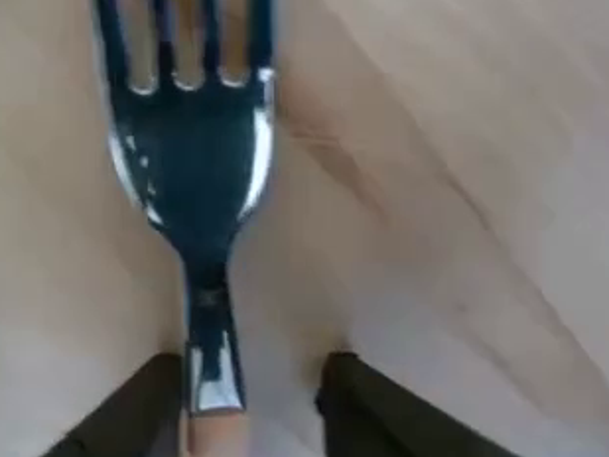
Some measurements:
Of the spot at pixel [178, 81] and the spot at pixel [414, 345], which one is farther from the camera?

spot at pixel [414, 345]

Of the spot at pixel [22, 241] and the spot at pixel [535, 450], which one is farther from the camera?

spot at pixel [535, 450]

I'd like the distance from the camera to the spot at pixel [280, 270]. Measure in cm. Just the number.

9.6

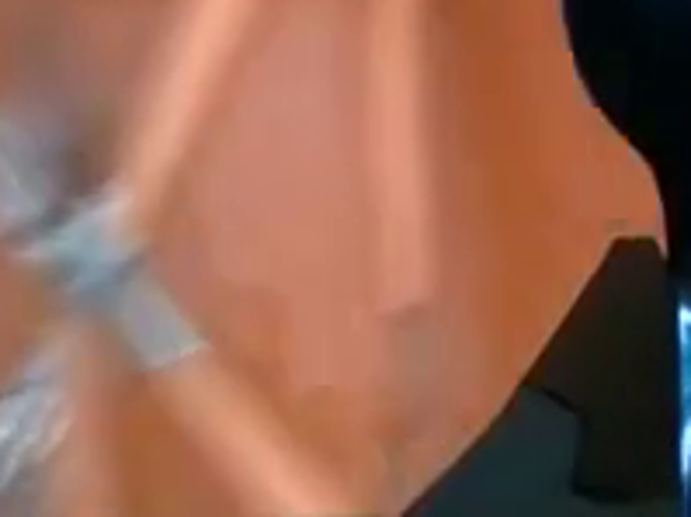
Of the spot at pixel [171, 109] and the spot at pixel [630, 310], which one is farther from the camera?

spot at pixel [171, 109]

Of the spot at pixel [522, 484] and the spot at pixel [460, 248], which one is farther from the camera?

spot at pixel [460, 248]

I'd like the distance from the camera to the spot at pixel [428, 168]. Measure in cm. Just the number.

35.5

